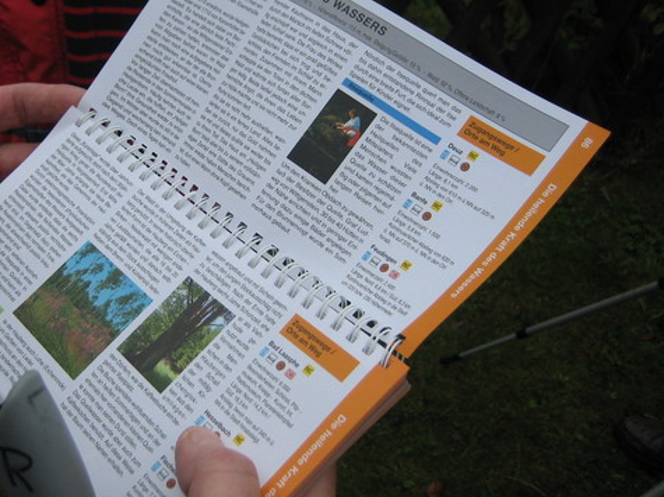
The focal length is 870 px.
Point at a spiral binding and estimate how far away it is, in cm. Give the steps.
Location: (246, 242)
Edge pixels: (81, 116), (406, 362)
Apparent size = √((406 − 81)² + (362 − 116)²) = 408 px
Actual size ≈ 15.1 cm
Distance from the camera = focal length × actual size ÷ apparent size = 870 × 15.1 ÷ 408 = 32.2 cm
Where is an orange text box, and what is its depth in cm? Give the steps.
Location: (501, 145)
Edge pixels: (463, 126), (537, 165)
Apparent size = √((537 − 463)² + (165 − 126)²) = 84 px
Actual size ≈ 3.0 cm
Distance from the camera = focal length × actual size ÷ apparent size = 870 × 3.0 ÷ 84 = 31.1 cm
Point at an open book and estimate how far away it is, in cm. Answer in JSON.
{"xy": [248, 228], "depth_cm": 32.9}
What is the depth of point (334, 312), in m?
0.306
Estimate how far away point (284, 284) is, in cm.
31.5
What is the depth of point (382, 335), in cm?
29.8
